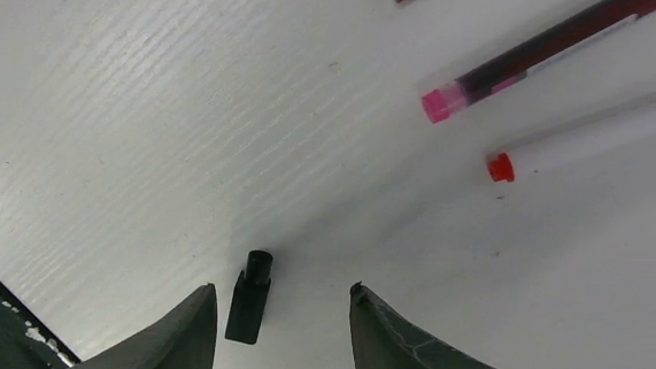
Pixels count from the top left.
With respect to the TCP, which is closer, the pen located at (634, 2) or the cap located at (501, 169)?
cap
